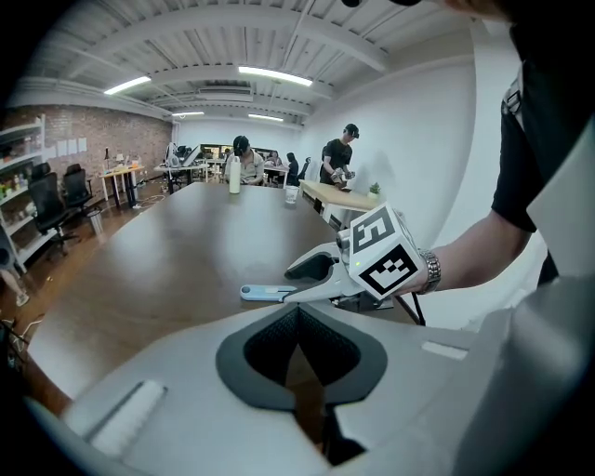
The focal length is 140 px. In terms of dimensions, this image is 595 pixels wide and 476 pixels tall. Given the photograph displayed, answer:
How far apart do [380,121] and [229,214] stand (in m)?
2.255

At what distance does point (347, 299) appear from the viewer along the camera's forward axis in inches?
6.77

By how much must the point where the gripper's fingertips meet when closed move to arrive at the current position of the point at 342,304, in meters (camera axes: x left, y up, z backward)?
(-0.054, -0.041, -0.069)

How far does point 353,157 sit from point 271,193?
1939 millimetres

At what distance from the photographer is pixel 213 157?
13.741 ft

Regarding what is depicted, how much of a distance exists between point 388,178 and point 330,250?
182.2 centimetres

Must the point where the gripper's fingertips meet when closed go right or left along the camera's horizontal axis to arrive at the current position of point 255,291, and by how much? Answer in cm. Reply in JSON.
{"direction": "left", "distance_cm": 8.3}

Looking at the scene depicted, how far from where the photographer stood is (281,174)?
3.847m

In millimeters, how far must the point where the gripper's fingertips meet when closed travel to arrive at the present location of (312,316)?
26

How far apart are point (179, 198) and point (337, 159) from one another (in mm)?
1976

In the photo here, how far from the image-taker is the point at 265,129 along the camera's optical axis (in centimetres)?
424.0

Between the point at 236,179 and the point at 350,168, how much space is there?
2099 millimetres

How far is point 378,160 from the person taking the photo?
1591 millimetres

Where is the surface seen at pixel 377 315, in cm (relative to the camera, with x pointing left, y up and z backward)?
(-15.9, -15.7, -23.6)

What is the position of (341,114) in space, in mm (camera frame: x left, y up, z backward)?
(-877, 2466, -2226)

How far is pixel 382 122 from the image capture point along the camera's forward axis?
1.410 metres

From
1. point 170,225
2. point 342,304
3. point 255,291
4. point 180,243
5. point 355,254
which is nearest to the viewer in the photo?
point 355,254

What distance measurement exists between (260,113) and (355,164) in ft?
13.908

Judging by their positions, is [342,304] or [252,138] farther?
[252,138]

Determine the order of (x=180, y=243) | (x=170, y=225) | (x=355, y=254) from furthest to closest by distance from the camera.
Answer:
(x=170, y=225) → (x=180, y=243) → (x=355, y=254)

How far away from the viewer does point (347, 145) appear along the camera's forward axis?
173.6cm

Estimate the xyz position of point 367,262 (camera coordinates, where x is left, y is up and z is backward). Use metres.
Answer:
(-0.062, -0.023, -0.117)

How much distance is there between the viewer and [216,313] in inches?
7.46

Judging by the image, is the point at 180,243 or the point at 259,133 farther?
the point at 259,133

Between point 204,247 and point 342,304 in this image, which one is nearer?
point 342,304

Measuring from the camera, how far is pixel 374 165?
5.497 ft

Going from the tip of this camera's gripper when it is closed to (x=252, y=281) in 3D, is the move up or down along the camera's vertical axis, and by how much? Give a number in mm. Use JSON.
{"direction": "down", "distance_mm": 34}
